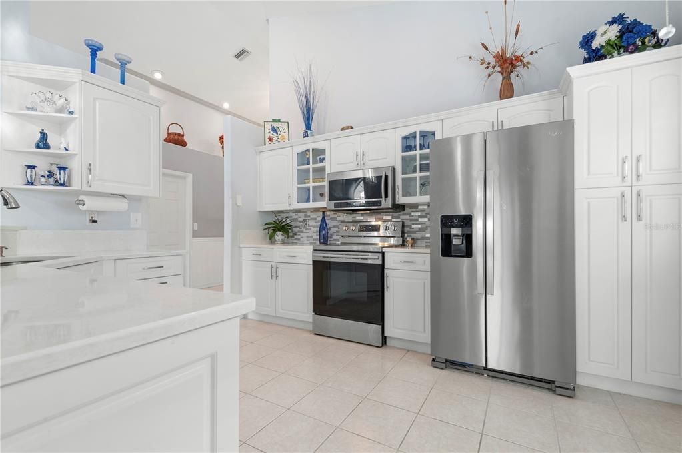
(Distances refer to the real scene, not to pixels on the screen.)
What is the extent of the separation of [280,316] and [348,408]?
1792mm

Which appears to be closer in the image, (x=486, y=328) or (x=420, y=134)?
(x=486, y=328)

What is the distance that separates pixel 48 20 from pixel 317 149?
3486 mm

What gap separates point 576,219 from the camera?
82.7 inches

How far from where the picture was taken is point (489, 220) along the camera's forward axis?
2225 mm

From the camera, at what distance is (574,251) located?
6.56 ft

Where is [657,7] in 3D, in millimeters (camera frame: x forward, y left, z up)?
(2465, -2468, 1707)

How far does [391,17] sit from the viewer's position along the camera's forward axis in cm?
356

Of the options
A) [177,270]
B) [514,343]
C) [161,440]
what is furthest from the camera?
[177,270]

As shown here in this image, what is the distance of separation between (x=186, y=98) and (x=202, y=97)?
0.91 feet

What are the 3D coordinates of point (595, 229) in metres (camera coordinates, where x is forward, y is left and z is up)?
(2.06, -1.66, -0.02)

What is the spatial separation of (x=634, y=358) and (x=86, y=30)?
6227 millimetres

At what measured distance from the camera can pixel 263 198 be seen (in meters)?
3.99

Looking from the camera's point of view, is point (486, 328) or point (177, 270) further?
point (177, 270)

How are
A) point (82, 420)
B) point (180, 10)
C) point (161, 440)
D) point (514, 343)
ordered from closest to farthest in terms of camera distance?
1. point (82, 420)
2. point (161, 440)
3. point (514, 343)
4. point (180, 10)

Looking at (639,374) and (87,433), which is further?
(639,374)

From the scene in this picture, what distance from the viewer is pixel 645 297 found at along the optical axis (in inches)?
75.9

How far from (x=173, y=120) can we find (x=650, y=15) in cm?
616

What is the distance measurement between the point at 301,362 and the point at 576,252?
2134 millimetres

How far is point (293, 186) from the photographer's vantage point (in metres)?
3.74

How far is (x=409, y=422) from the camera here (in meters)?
1.74

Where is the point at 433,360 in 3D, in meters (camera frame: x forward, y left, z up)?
(2.45, -0.71, -1.04)

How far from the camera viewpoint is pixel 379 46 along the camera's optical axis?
3641 millimetres
